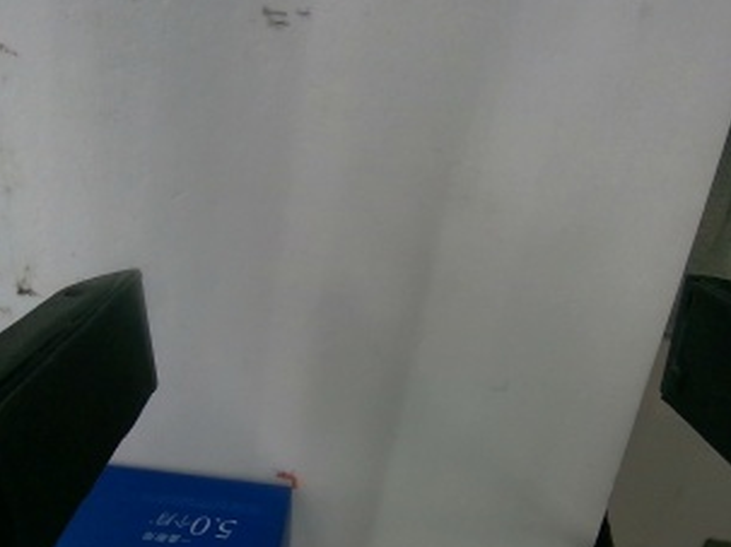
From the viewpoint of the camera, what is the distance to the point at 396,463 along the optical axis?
230mm

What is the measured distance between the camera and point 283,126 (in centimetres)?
18.5

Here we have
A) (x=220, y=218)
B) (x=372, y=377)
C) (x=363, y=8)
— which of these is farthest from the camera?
(x=372, y=377)

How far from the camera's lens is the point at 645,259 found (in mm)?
200

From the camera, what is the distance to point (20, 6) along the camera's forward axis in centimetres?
17.2

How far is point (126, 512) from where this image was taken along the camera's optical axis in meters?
0.208

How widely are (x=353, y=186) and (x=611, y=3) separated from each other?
0.105 meters

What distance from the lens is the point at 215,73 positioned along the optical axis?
7.05 inches

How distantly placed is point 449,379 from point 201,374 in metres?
0.103

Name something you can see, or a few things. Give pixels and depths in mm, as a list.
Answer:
- box (194, 524): 204 mm

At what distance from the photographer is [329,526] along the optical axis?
241 mm

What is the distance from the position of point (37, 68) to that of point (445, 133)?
0.144 m

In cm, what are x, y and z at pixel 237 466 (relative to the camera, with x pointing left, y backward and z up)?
(5.7, -23.1, -8.5)

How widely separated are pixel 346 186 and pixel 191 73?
66 mm

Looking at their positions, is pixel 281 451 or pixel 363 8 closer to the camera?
pixel 363 8

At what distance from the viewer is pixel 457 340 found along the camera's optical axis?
0.691 ft

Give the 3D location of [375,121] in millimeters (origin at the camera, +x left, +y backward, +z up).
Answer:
(-3, -184, 53)

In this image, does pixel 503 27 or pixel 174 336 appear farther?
pixel 174 336
